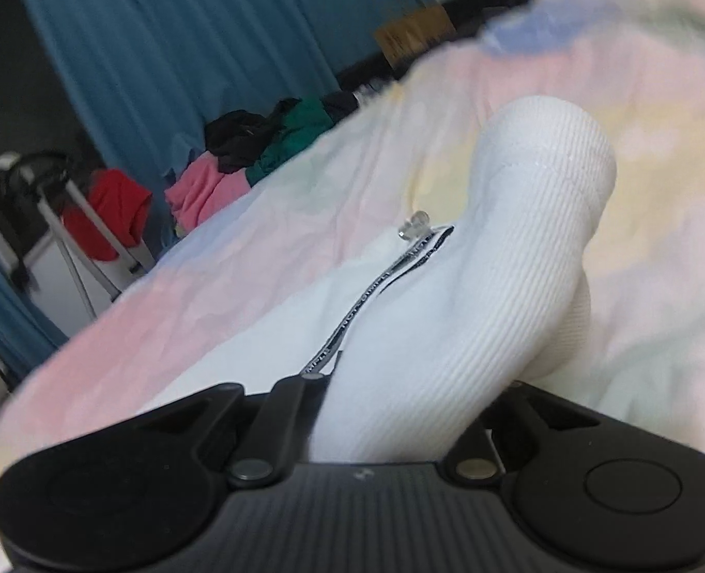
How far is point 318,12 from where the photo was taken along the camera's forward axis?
3.888 ft

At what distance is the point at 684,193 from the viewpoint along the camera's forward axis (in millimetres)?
180

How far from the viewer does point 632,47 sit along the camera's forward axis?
13.28 inches

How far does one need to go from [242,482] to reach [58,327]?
1893 millimetres

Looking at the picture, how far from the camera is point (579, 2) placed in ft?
1.741

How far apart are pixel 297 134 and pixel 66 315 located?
130.8cm

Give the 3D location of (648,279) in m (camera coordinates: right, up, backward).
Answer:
(0.160, 0.003, -0.163)

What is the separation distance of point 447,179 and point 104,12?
4.675ft

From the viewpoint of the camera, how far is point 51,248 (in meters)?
1.280

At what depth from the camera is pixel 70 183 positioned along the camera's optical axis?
0.896 m

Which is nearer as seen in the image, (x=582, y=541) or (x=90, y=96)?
(x=582, y=541)

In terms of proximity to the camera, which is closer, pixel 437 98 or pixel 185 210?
pixel 437 98

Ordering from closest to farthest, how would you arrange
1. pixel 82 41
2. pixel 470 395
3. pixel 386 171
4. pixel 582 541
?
pixel 582 541 → pixel 470 395 → pixel 386 171 → pixel 82 41

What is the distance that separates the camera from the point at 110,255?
1057 mm

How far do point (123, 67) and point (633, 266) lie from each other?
1494mm

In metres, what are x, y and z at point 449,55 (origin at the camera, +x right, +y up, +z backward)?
(0.180, 0.432, -0.611)

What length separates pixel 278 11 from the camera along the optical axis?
3.747ft

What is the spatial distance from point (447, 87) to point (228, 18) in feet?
3.545

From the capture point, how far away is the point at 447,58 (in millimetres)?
602

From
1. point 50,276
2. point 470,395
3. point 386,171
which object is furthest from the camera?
point 50,276

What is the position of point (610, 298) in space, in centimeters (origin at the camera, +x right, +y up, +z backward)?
(13.6, -0.8, -17.1)

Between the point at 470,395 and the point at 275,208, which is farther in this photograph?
the point at 275,208

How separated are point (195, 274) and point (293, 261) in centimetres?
16.2
